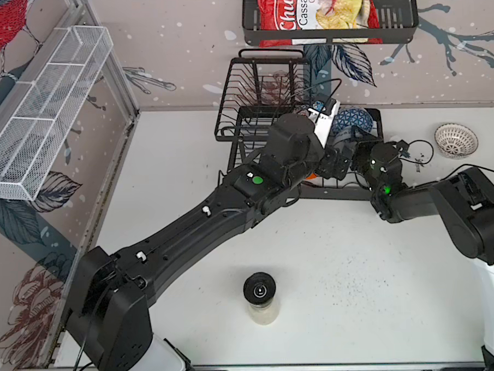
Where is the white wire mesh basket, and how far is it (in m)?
(13, 167), 0.711 m
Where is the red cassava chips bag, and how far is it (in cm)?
(296, 5), 90.9 cm
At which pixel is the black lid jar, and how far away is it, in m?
(259, 288), 0.761 m
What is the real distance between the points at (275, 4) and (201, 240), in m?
0.605
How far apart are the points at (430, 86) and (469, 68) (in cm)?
12.4
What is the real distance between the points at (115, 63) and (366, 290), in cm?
92.3
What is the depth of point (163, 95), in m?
1.245
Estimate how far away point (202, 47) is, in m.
1.137
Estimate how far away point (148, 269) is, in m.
0.448
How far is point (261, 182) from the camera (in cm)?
58.3
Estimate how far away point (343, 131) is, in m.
1.038
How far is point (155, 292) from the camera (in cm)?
45.5
